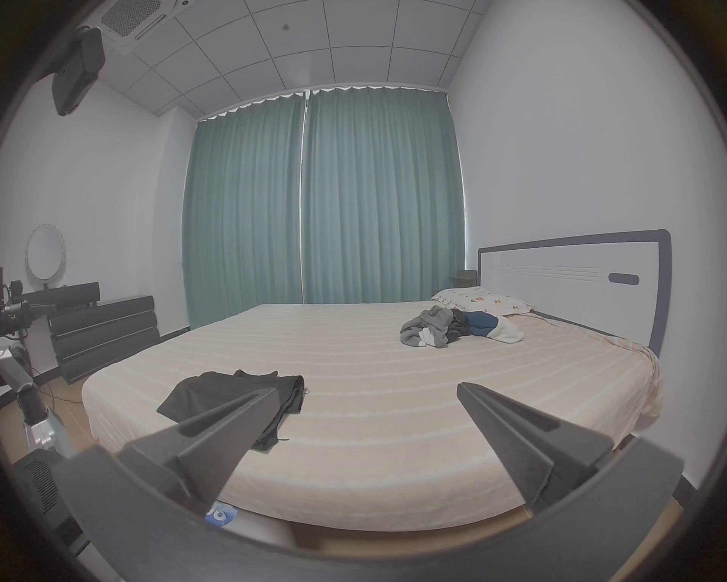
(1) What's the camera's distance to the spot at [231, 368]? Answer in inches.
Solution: around 20.7 in
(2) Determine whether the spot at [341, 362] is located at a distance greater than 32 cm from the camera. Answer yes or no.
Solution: yes
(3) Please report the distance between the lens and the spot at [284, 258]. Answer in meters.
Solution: around 1.910 m
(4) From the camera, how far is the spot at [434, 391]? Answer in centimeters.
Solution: around 42.8 cm
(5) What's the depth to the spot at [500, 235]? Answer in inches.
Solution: around 51.8 in
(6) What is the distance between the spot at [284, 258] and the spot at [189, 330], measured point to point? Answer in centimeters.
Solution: around 165.6 cm
